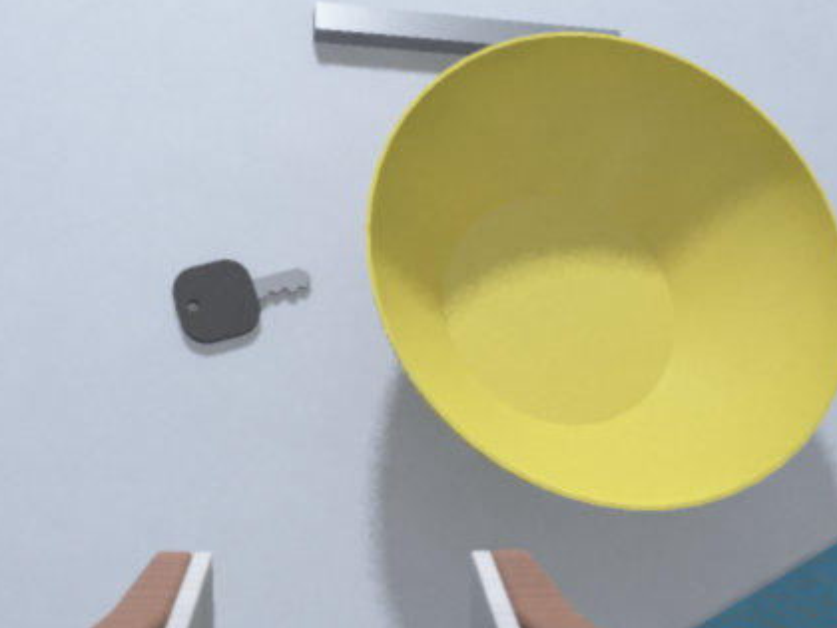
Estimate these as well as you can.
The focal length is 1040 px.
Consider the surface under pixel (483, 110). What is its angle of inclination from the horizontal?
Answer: about 54°
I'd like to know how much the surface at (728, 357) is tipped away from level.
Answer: about 46°
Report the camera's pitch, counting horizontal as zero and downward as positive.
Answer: about 65°
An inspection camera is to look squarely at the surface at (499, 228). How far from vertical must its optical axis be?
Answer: about 0°
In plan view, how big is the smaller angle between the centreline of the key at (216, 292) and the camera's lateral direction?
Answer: about 20°
